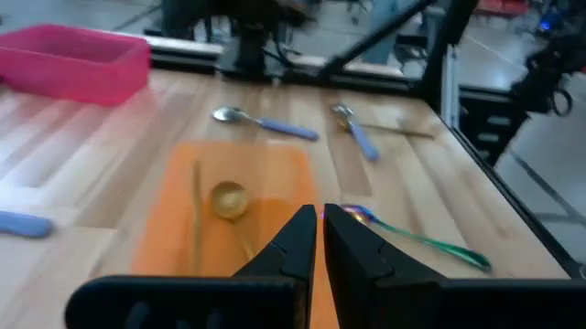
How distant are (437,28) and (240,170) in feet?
1.563

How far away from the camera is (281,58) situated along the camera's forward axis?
0.596 metres

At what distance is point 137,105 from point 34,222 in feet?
0.778

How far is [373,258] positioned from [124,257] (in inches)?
9.94

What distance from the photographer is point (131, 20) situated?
10.767 ft

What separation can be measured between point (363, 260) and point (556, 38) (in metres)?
0.741

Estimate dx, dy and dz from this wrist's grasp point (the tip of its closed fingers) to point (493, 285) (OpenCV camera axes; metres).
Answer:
(0.014, -0.005, -0.074)

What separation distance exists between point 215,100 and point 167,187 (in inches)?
9.84

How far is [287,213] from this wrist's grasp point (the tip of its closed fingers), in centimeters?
20.7

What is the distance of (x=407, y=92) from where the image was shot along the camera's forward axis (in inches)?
23.65

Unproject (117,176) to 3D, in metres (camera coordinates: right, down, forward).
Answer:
(-0.195, 0.011, 0.325)

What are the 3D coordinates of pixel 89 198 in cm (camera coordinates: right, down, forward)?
(-20.7, 3.2, 29.5)

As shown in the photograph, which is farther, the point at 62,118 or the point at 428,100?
the point at 428,100

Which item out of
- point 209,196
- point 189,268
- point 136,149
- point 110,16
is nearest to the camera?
point 189,268

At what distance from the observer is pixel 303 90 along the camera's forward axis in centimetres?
56.4

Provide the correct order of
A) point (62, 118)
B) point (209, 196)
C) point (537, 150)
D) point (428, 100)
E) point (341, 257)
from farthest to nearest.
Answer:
point (537, 150)
point (428, 100)
point (62, 118)
point (209, 196)
point (341, 257)

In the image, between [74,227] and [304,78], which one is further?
[304,78]

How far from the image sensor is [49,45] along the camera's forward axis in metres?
0.487

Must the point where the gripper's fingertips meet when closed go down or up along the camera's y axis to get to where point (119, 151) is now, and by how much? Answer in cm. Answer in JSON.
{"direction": "up", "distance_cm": 3.8}

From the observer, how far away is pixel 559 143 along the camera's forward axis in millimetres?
2357

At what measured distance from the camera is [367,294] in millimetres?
61

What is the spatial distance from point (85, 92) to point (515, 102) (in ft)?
2.601

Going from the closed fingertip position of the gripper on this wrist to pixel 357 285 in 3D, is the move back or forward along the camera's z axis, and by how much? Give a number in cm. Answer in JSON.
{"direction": "back", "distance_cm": 4.2}

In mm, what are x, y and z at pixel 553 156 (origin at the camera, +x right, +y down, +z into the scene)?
(1922, -77, 2180)

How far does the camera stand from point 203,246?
269 millimetres

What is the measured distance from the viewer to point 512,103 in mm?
616

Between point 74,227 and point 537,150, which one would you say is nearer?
point 74,227
